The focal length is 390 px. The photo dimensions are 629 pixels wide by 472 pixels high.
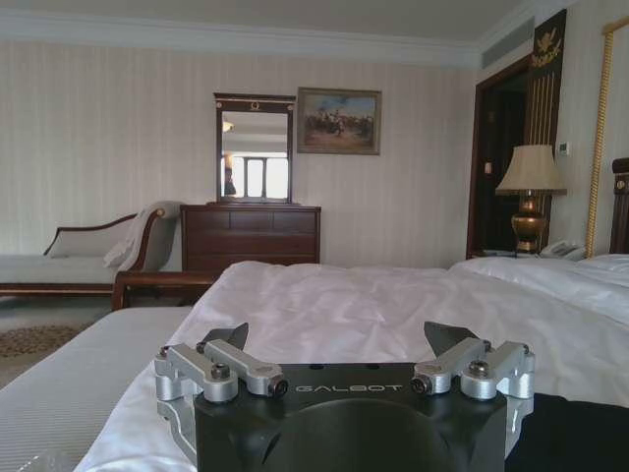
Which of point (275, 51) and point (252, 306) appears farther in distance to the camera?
point (275, 51)

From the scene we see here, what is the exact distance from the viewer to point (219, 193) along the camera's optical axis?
11.745 ft

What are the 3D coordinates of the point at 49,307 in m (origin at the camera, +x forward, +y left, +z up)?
(3.105, 2.155, -0.535)

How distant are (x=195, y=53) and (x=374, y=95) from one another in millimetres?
1701

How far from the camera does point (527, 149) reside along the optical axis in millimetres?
2552

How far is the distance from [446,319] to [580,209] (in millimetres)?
2057

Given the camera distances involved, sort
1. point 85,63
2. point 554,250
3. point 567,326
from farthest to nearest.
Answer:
point 85,63 > point 554,250 > point 567,326

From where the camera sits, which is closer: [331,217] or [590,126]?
[590,126]

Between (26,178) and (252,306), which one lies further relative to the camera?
(26,178)

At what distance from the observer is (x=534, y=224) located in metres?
2.574

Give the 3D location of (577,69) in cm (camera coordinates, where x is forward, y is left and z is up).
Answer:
(252.5, -171.0, 112.6)

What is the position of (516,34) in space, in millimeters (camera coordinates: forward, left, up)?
(3166, -1643, 1695)

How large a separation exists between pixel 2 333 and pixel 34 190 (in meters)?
1.485

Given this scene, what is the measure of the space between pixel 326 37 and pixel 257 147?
1.198 m

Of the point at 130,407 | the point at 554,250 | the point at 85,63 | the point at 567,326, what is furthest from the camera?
the point at 85,63

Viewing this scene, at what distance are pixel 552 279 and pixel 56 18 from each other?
412.3 centimetres

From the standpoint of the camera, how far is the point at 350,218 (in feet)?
12.470

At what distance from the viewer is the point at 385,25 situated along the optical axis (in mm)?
3399

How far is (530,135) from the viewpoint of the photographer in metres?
2.951

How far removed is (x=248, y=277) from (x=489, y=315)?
818 millimetres

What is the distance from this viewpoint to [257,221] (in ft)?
10.605

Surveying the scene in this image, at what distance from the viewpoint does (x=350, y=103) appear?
3684 mm

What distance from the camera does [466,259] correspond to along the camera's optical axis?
3933mm
